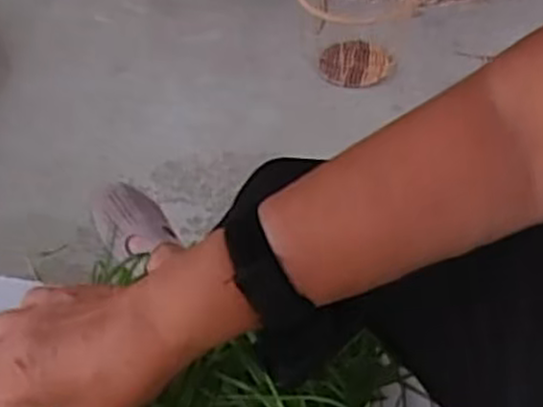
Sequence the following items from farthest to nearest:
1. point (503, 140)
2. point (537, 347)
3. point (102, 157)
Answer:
1. point (102, 157)
2. point (537, 347)
3. point (503, 140)

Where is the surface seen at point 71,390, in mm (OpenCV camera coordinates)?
(-99, 93, 401)

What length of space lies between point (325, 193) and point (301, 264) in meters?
0.037

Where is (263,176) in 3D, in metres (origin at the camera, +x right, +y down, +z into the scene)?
(-0.006, -0.022, 0.629)

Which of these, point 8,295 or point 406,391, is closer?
point 406,391

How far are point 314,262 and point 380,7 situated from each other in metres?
1.281

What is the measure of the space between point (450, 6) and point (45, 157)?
34.42 inches

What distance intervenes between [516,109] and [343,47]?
1113 millimetres

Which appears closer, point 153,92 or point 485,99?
point 485,99

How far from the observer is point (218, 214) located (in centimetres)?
116.9

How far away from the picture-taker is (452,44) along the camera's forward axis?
1447mm

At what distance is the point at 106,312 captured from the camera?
1.347ft

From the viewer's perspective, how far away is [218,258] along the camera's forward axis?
15.32 inches

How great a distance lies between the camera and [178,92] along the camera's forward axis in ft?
4.340

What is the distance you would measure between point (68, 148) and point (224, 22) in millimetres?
430

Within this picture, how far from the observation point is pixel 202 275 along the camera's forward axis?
38.4cm

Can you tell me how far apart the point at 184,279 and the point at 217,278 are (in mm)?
20

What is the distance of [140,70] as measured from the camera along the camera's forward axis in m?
1.341

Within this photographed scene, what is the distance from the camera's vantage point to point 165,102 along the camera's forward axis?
129.9 cm

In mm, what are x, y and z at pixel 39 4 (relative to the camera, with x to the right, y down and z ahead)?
(-453, -393, 1507)

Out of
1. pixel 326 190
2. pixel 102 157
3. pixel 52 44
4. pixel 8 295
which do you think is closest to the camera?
pixel 326 190

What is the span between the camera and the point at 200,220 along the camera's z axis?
1.155m
